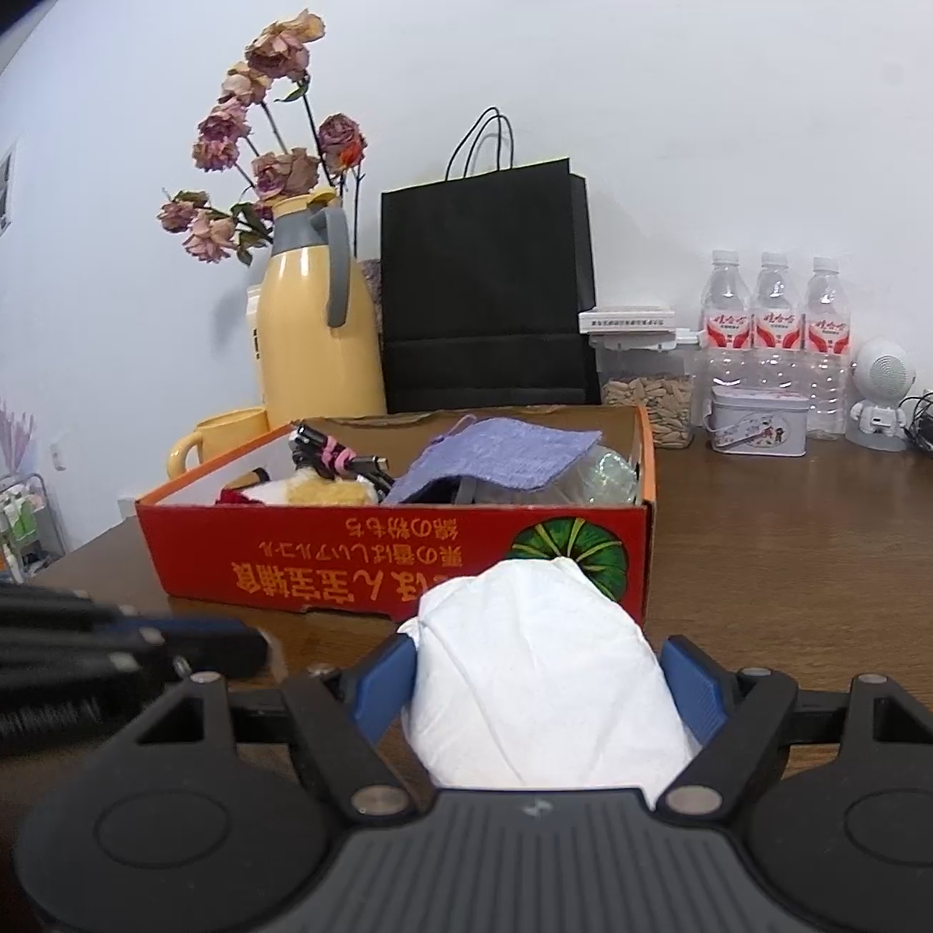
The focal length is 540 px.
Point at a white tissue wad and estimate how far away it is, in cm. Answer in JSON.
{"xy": [540, 688], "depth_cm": 12.7}
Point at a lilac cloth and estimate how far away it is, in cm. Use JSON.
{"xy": [516, 455], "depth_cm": 30.4}
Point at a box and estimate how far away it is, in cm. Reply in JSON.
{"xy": [364, 558], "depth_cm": 26.2}
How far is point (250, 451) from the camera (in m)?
0.409
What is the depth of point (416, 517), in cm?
24.6
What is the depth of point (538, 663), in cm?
13.4
